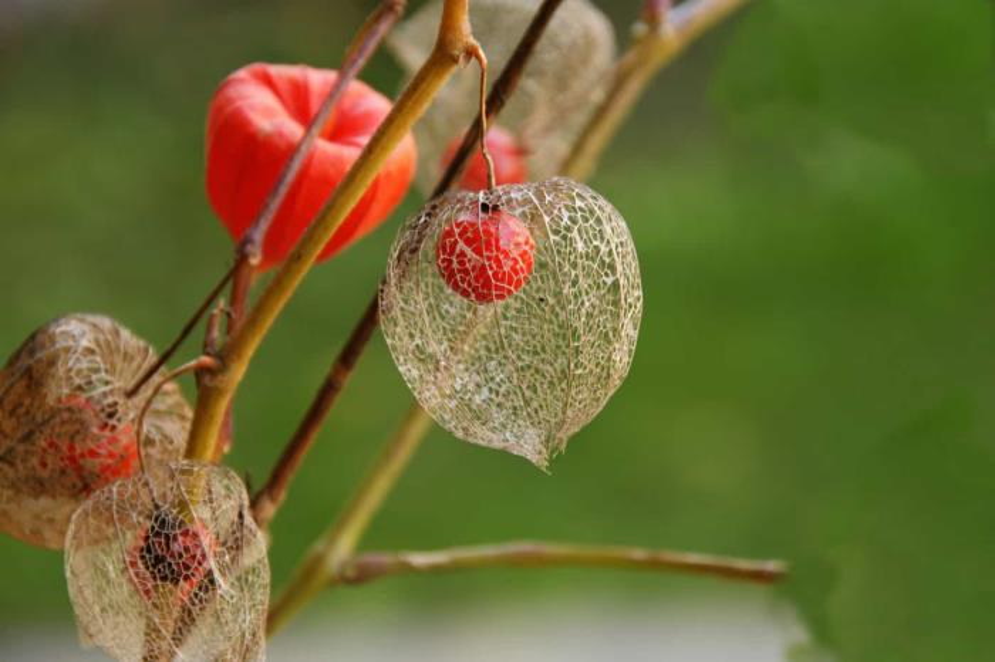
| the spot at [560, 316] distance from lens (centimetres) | 30 |
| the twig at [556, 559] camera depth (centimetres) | 38 |
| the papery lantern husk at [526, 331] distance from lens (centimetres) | 31 |
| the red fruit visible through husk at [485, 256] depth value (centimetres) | 29 |
